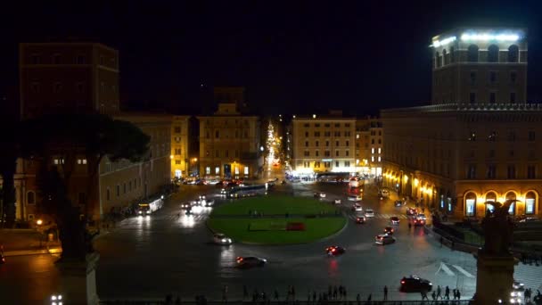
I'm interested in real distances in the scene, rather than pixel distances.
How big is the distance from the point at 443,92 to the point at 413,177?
360 inches

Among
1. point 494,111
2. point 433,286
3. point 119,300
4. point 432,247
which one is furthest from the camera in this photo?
point 494,111

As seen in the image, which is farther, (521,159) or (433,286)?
(521,159)

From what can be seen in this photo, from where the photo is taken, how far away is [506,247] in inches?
874

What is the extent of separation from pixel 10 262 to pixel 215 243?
12683 millimetres

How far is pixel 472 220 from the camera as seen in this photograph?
50562 mm

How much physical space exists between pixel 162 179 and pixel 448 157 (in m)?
35.2

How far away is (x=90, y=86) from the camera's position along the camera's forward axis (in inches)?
2069

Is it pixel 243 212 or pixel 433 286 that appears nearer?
pixel 433 286

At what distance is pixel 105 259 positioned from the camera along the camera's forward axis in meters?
37.7

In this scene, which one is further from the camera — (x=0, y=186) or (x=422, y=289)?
(x=0, y=186)

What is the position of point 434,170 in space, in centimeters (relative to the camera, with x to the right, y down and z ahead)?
(1515, 169, 5884)

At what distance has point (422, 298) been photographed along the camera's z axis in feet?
93.7

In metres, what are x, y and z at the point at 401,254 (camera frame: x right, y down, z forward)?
(8.09, 6.32, 39.34)

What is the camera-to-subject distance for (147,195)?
220ft

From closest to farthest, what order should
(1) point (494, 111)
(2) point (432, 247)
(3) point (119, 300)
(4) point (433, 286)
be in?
(3) point (119, 300) → (4) point (433, 286) → (2) point (432, 247) → (1) point (494, 111)

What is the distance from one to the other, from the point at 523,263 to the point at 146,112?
53.4 metres

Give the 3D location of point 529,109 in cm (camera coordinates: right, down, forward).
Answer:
(2192, -366, 5378)

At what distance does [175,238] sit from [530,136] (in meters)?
31.2

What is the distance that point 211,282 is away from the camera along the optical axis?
32.3 metres

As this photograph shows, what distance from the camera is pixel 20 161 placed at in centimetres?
4878

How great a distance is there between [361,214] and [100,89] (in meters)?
25.0

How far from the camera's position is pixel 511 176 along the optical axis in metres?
53.7
